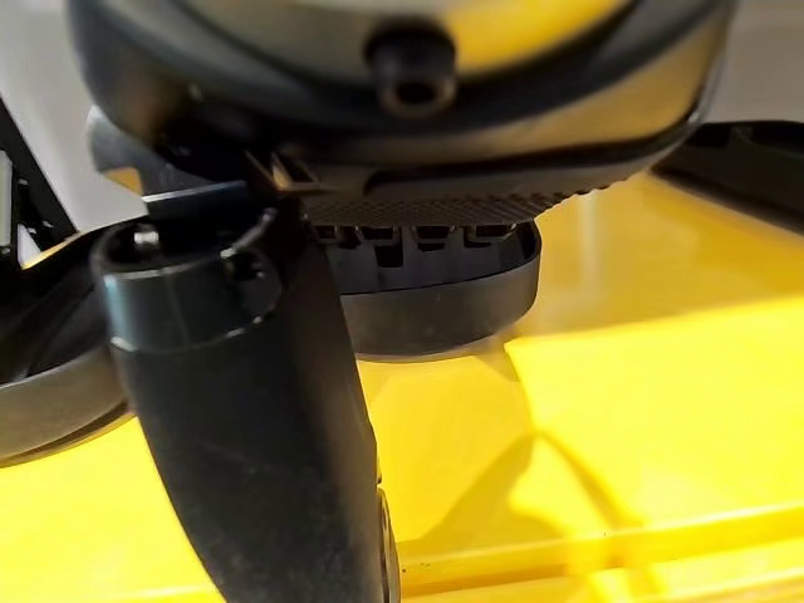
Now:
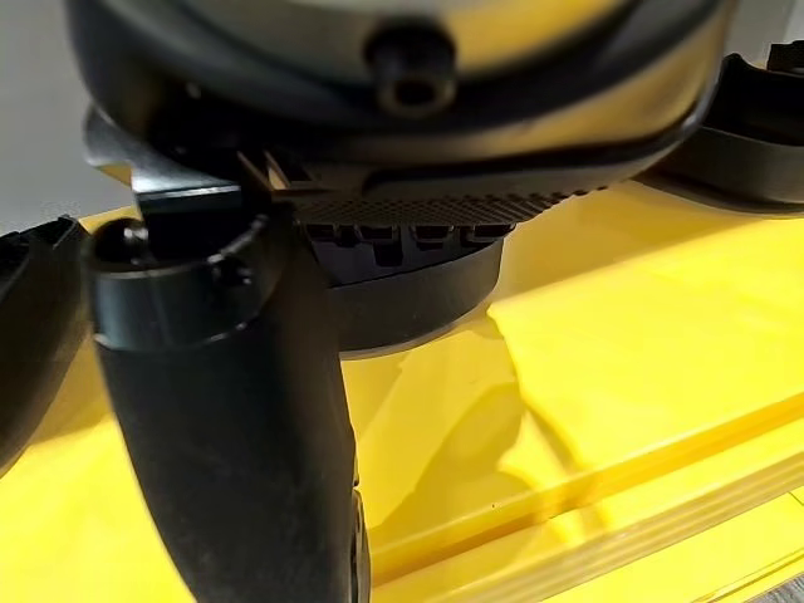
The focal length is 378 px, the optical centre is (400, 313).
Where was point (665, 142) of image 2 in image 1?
on the gripper
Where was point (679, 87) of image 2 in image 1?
on the gripper
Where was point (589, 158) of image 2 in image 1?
on the gripper
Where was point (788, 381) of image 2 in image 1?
out of view
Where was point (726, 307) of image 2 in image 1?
out of view
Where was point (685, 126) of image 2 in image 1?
on the gripper
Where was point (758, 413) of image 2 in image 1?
out of view
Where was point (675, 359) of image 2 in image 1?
out of view
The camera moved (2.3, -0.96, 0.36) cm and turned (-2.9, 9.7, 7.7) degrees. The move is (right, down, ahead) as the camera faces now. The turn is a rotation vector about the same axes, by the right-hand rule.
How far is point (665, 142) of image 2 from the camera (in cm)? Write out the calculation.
Match in image 1: it moves with the camera, so can't triangulate
Estimated depth ≈ 5.7 cm
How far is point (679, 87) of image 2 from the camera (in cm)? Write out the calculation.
Match in image 1: it moves with the camera, so can't triangulate
Estimated depth ≈ 4.8 cm
